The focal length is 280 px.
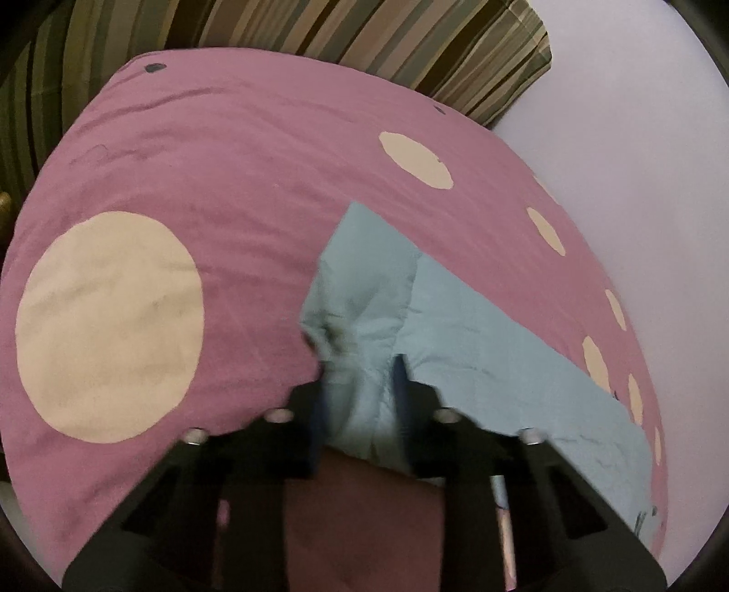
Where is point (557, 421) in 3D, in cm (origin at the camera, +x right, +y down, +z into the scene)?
(15.8, 10.2, 17.5)

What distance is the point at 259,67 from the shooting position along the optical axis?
0.29 m

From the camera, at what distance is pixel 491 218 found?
1.052ft

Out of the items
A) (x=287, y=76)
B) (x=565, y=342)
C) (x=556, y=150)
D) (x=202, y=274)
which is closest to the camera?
(x=202, y=274)

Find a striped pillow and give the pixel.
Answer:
(365,35)

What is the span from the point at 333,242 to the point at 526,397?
6.73 inches

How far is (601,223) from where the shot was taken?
0.56m

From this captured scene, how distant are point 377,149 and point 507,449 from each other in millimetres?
294

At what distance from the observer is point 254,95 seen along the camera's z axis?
23.8cm

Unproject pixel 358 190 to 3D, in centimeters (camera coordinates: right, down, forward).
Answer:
(-0.5, -8.6, 22.0)

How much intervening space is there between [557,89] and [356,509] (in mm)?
1063

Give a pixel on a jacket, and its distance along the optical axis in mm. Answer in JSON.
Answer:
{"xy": [365, 318], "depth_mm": 152}

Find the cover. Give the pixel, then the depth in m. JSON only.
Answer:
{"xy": [226, 159], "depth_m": 0.169}

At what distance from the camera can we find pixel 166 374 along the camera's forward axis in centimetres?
9.1

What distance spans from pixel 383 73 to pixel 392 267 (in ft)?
1.92

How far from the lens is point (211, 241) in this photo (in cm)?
13.3

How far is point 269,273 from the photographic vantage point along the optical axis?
141 mm

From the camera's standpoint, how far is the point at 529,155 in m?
0.71

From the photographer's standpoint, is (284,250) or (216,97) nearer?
(284,250)

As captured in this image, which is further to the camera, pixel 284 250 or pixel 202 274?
pixel 284 250
